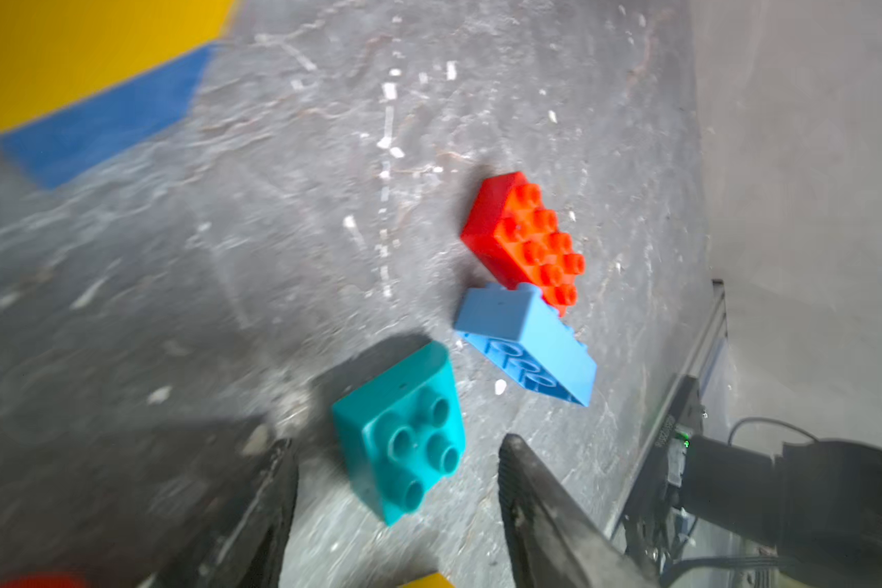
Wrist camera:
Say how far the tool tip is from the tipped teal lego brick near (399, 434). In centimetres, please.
I'd put it at 0.6 centimetres.
